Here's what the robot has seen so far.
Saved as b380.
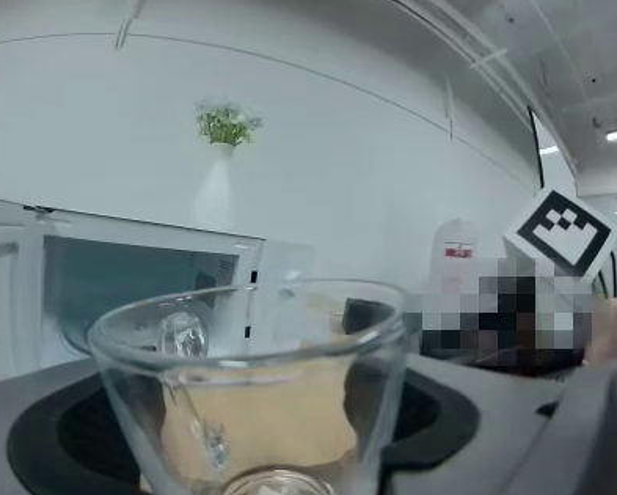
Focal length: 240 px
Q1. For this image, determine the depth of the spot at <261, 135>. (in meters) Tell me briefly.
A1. Close to 1.22 m.

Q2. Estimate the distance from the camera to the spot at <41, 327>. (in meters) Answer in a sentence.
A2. The depth is 0.18 m.

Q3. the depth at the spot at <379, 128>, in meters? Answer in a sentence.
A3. It's about 1.61 m away.

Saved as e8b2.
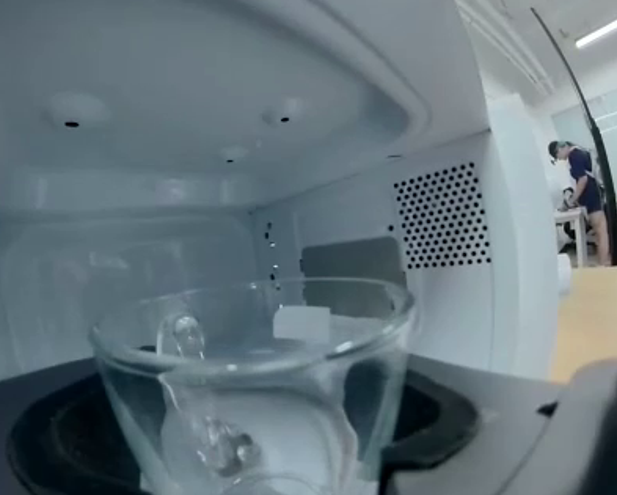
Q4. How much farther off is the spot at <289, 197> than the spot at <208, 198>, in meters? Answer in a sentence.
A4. That's about 0.04 m.

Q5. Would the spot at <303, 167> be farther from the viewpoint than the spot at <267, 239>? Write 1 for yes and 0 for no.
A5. 0

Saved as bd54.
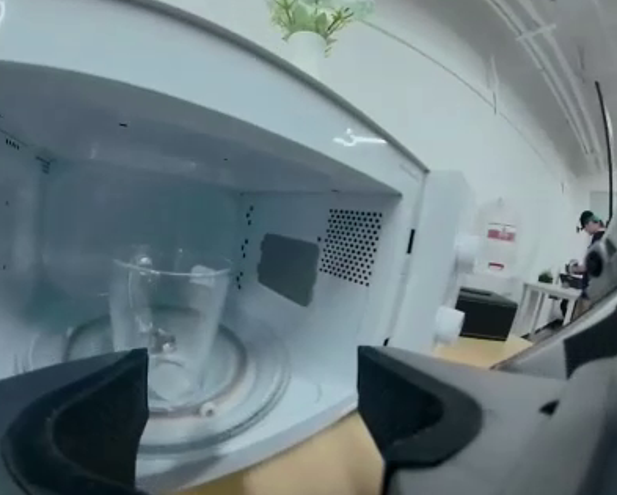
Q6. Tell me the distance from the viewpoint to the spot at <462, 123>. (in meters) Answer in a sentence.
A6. The spot at <462, 123> sits about 1.47 m away.

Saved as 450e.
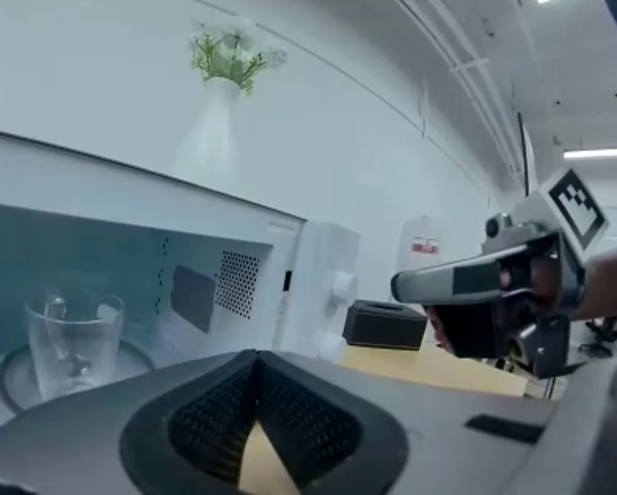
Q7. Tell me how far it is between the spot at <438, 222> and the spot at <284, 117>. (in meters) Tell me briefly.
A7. Somewhere around 1.41 m.

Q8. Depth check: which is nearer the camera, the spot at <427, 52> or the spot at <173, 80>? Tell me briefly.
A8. The spot at <173, 80>, by the look of it.

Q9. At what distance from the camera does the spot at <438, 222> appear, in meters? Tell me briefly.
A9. 1.83 m, roughly.

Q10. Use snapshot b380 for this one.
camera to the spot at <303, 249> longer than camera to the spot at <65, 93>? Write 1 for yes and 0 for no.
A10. 0

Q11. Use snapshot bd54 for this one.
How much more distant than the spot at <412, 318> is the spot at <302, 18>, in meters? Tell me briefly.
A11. Approximately 0.04 m.

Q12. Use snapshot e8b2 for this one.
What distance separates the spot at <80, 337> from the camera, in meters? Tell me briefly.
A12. About 0.15 m.

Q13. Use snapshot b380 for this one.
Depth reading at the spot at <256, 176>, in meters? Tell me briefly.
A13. Somewhere near 1.21 m.

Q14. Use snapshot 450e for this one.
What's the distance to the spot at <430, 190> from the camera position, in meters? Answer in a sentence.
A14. It's 2.20 m away.

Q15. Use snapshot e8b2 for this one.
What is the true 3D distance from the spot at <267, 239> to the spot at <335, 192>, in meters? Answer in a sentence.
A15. That's roughly 0.11 m.

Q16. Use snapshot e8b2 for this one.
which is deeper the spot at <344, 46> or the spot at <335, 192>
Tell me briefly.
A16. the spot at <335, 192>

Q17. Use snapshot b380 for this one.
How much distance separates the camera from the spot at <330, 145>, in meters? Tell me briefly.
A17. Around 1.42 m.

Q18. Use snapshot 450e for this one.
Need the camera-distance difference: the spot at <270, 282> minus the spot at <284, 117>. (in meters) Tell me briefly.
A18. Close to -0.93 m.

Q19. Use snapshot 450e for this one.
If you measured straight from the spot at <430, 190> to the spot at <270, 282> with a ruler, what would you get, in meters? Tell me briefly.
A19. Just about 2.38 m.

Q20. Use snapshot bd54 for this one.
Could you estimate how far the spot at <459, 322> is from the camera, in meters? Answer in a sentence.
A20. That's 0.23 m.

